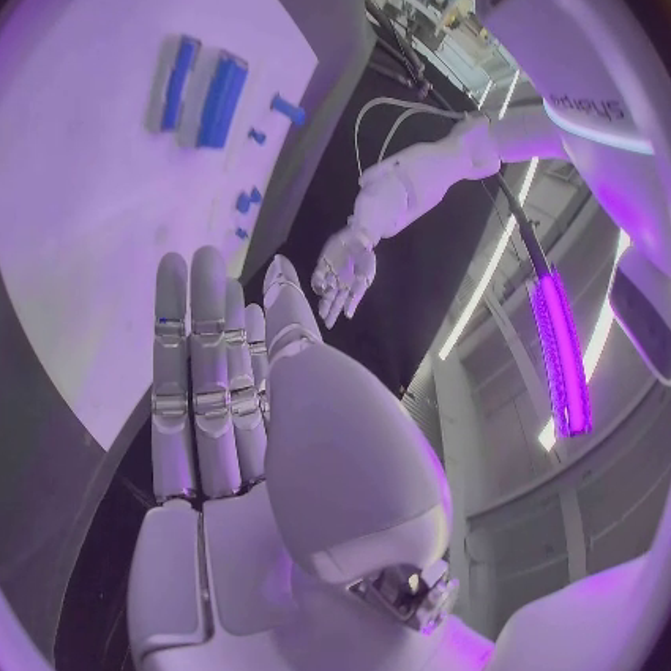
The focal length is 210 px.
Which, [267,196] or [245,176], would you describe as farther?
[267,196]

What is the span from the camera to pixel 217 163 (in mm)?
174

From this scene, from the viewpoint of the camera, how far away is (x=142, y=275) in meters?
0.142

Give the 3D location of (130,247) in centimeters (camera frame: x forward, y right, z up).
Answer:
(11.3, -15.9, 5.9)

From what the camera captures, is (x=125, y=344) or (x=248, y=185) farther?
(x=248, y=185)

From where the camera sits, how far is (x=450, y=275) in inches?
41.90

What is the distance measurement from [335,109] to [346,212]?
13.39 inches

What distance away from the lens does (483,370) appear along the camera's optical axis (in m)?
2.635

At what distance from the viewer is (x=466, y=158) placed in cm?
38.8

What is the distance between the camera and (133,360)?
0.174 m

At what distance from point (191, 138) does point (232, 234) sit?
20.6 cm

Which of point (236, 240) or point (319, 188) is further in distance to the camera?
point (319, 188)

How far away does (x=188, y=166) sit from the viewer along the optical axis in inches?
5.40

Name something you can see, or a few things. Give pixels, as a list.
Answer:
- bars [224,101]

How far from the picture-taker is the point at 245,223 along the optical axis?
13.42 inches

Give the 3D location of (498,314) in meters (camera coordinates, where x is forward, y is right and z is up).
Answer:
(2.184, 1.979, 0.218)

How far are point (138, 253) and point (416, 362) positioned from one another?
131.9cm

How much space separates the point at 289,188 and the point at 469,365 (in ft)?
10.717
